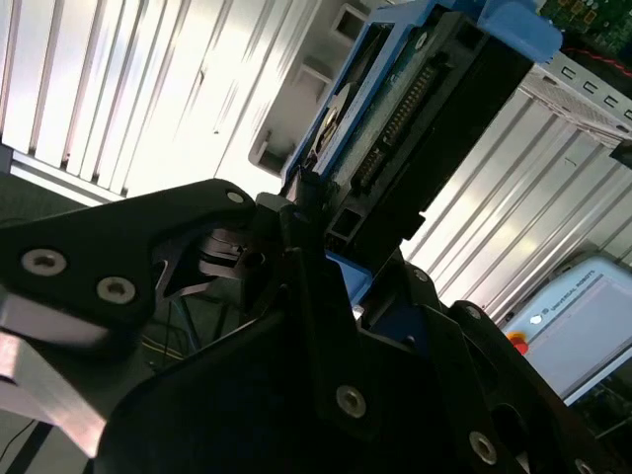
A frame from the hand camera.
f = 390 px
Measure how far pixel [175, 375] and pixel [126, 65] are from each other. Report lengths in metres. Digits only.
0.478

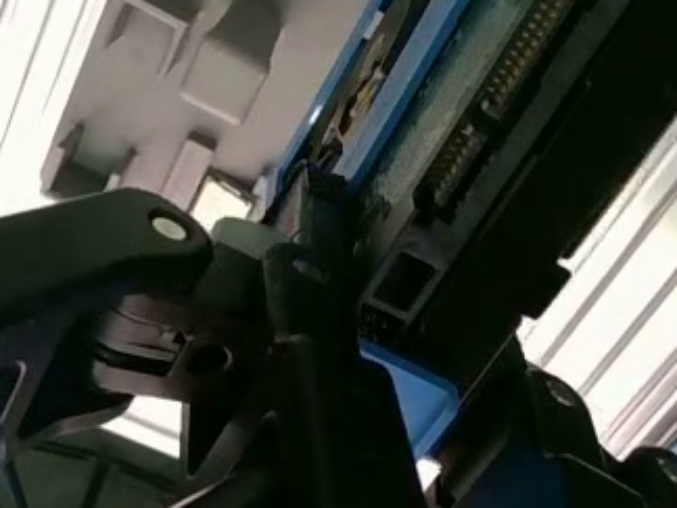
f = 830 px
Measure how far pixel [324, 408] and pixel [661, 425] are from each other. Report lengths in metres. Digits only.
0.567

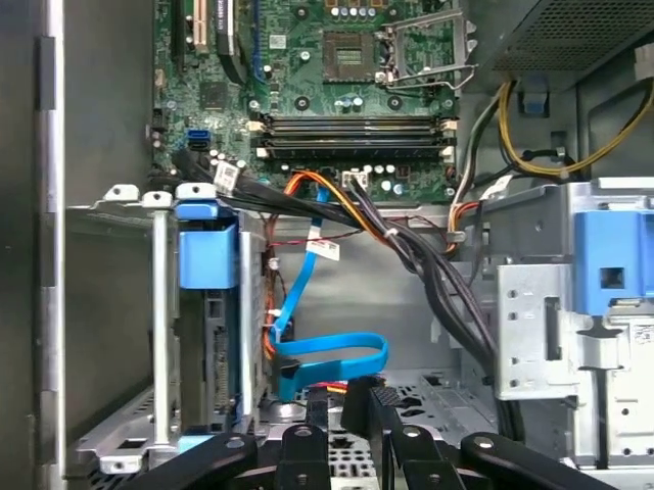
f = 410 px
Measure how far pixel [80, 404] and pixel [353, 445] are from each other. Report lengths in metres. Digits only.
0.143

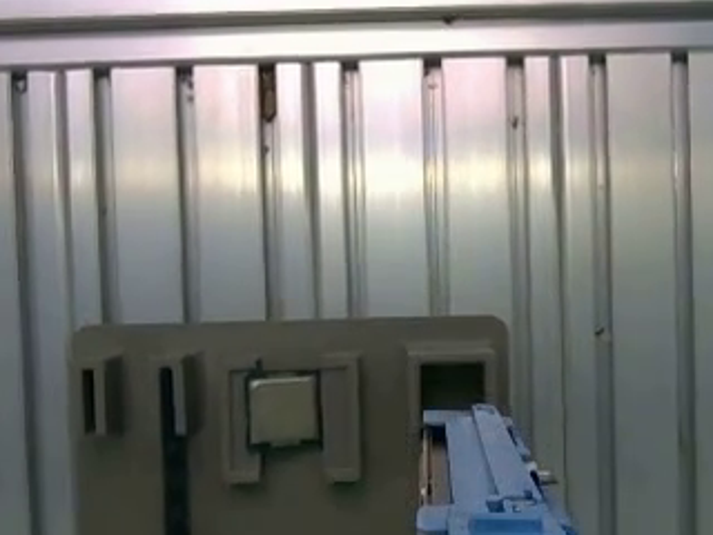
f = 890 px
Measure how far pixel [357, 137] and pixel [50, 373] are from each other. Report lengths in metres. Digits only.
0.188

